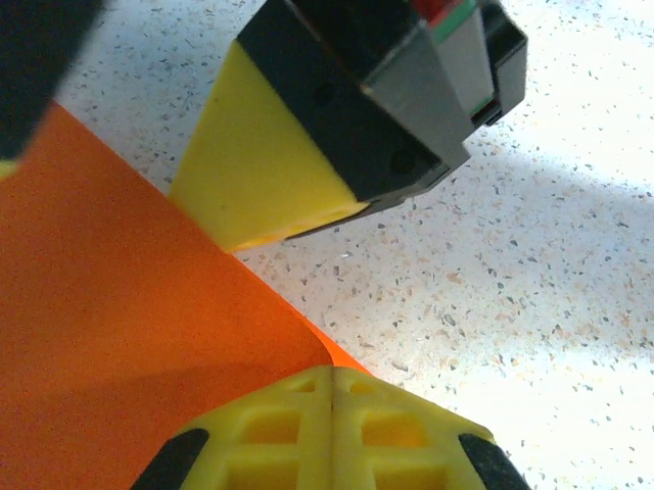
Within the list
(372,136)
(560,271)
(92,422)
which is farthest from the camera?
(560,271)

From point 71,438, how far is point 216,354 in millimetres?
45

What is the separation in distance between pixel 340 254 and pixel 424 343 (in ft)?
0.14

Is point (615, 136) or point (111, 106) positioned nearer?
point (111, 106)

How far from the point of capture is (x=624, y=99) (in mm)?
212

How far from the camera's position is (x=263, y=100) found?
0.329 ft

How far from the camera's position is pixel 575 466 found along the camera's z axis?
14.0cm

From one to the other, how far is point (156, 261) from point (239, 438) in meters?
0.08

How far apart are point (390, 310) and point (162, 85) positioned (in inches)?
4.89

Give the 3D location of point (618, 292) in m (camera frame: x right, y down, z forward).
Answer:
(0.125, 0.021, 0.169)

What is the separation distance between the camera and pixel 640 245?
180mm

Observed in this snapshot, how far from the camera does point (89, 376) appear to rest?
11.6 cm

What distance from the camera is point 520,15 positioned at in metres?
0.22

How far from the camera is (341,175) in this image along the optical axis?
9.5 centimetres

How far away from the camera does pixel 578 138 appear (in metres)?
0.19

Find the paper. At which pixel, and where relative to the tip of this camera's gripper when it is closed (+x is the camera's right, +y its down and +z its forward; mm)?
(124,338), offset (-63, -6, 27)

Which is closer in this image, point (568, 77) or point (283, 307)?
point (283, 307)

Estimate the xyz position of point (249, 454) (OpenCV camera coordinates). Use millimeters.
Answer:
(-11, 31, 59)
